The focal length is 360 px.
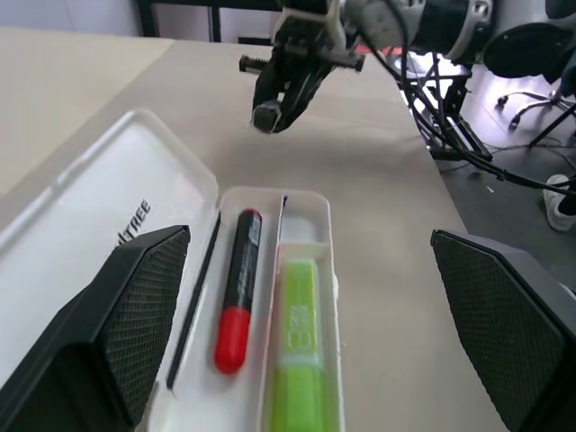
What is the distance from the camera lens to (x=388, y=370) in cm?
19.3

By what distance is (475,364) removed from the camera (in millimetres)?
81

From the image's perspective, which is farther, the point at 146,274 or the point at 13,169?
the point at 13,169

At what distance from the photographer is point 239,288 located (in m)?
0.217

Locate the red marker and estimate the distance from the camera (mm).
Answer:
(238,290), 216 mm

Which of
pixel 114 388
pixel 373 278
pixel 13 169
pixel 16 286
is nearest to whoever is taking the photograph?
pixel 114 388

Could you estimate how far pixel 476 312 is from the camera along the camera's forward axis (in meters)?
0.080

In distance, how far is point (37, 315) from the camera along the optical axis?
0.446ft

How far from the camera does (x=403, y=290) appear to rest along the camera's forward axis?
0.238 m

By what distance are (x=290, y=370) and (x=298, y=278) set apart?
0.207ft

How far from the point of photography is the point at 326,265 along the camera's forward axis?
9.61 inches

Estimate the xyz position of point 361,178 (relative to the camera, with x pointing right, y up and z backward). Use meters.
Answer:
(0.072, 0.038, -0.344)

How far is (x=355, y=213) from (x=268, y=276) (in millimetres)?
102

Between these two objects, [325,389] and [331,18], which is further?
[331,18]

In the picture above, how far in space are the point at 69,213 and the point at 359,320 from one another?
16.7 cm

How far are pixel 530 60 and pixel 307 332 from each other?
0.327m

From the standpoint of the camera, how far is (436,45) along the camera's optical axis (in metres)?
0.339

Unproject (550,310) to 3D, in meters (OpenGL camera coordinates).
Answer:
(0.046, -0.016, -0.061)
